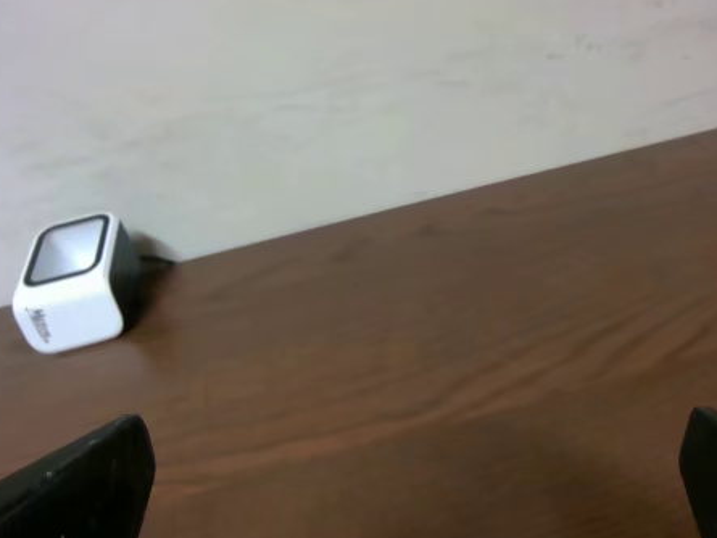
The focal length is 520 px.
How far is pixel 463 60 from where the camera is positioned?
0.528 metres

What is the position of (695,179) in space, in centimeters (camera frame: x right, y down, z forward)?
(33.5, -8.9, 48.8)

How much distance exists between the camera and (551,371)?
32.7 centimetres

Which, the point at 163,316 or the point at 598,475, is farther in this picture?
the point at 163,316

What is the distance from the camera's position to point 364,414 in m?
0.340

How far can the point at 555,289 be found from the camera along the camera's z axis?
0.398 metres

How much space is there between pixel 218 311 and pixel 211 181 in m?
0.155

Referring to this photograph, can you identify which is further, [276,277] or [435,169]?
[435,169]

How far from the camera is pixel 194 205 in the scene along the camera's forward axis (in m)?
0.588

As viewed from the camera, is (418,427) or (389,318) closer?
(418,427)

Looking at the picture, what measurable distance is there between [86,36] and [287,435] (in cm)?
41.4

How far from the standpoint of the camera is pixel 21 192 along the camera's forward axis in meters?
0.573

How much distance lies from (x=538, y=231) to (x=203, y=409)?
325mm

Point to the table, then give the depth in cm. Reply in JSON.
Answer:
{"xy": [543, 351], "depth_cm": 34.5}

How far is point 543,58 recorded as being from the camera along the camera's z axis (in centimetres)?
53.1

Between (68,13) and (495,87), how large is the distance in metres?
0.410

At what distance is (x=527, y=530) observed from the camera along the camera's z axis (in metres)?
0.244

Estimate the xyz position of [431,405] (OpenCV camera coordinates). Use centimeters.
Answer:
(4.7, 8.7, 33.1)
